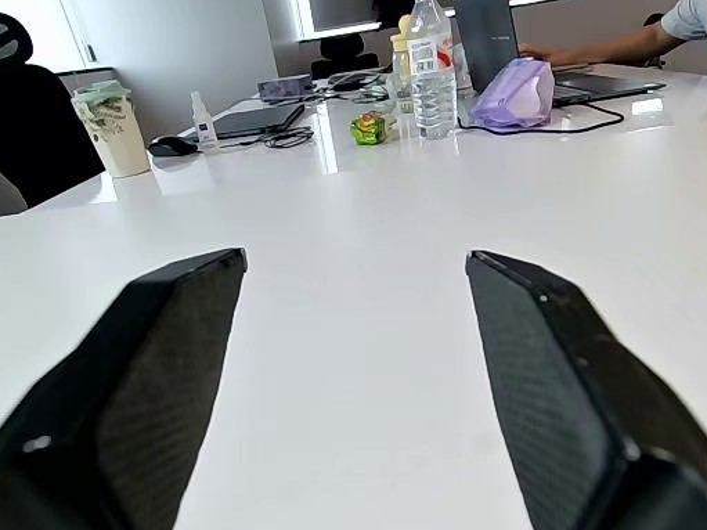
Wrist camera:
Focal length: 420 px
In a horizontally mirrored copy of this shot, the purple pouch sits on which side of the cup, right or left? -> left
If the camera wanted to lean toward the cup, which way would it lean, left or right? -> left
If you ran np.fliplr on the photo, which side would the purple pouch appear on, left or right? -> left
